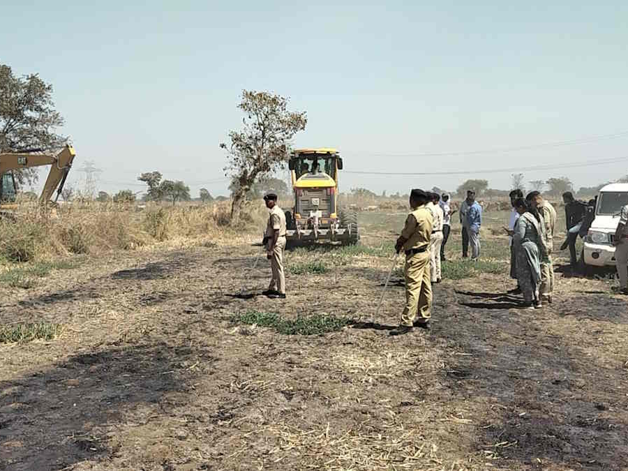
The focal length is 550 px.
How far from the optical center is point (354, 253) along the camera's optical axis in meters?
15.5

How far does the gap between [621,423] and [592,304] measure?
16.3ft

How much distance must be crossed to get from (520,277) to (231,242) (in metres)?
14.2

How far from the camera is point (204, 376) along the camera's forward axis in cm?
576

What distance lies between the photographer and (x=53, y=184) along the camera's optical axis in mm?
19862

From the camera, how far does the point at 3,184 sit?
73.8ft

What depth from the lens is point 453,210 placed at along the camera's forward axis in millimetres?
14560

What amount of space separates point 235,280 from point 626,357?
25.2ft

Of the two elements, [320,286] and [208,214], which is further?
[208,214]

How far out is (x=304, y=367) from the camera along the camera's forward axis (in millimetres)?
6012

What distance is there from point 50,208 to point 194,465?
15.0 metres

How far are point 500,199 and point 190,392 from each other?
56252mm

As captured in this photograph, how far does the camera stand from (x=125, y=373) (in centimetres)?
588

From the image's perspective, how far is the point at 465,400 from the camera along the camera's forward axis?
5.01 meters

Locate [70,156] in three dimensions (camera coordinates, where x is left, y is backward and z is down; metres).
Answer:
(8.87, -20.00, -2.88)

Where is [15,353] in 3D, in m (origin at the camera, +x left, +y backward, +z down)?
(3.64, -6.68, 1.44)

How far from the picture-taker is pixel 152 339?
727 cm

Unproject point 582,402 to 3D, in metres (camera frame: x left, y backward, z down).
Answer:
(-2.41, -4.93, 1.50)

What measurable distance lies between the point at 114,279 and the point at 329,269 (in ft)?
16.0

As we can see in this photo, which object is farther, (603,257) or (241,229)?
(241,229)

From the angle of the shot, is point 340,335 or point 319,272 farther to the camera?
point 319,272

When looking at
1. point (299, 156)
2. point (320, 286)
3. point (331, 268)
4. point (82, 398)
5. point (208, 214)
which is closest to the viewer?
point (82, 398)

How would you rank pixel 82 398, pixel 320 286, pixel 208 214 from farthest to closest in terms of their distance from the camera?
pixel 208 214, pixel 320 286, pixel 82 398
